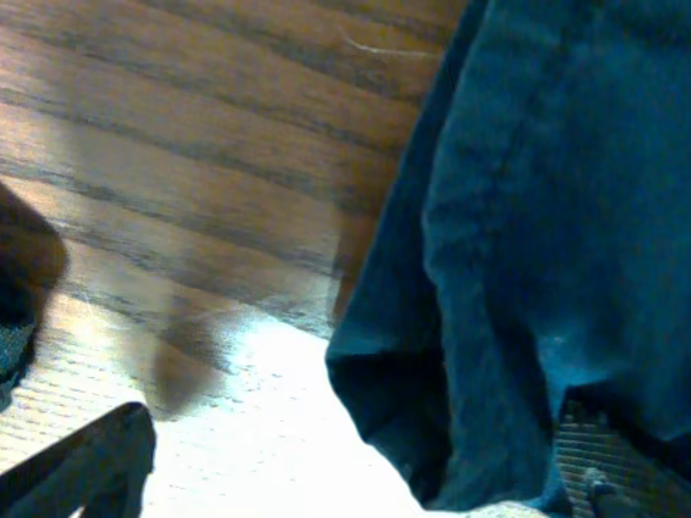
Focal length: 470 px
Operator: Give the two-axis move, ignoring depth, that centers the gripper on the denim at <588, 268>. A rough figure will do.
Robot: right by 39 millimetres, up by 38 millimetres
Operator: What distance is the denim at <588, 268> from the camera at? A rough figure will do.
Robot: 76 millimetres
